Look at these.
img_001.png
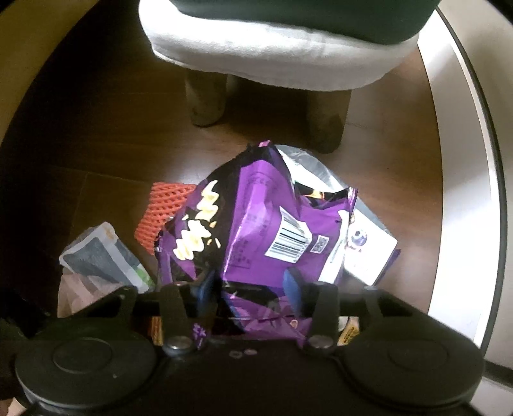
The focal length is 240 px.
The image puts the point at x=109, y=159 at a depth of 28.2 centimetres.
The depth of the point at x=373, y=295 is 8.1 centimetres.
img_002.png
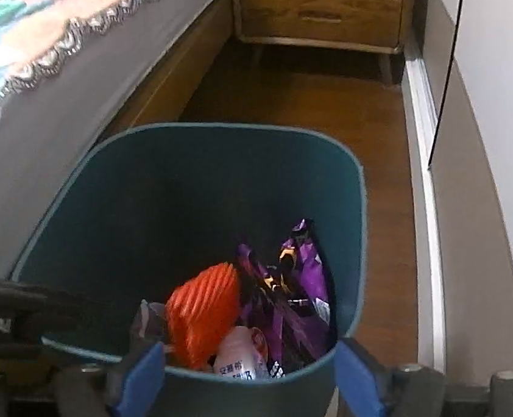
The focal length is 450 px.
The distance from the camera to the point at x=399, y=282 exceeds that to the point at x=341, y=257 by 43.5 centimetres.
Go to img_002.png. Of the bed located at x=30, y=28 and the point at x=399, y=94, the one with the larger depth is the point at x=399, y=94.
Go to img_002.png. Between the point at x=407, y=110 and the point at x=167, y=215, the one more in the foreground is the point at x=167, y=215.
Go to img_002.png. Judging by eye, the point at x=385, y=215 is 90.3 centimetres from the camera.
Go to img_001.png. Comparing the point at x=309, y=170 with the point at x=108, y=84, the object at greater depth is the point at x=108, y=84.
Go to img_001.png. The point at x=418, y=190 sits 25.7 centimetres from the camera.
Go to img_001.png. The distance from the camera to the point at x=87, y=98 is 29.8 centimetres.
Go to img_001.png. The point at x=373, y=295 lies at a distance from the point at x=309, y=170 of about 15.3 centimetres.
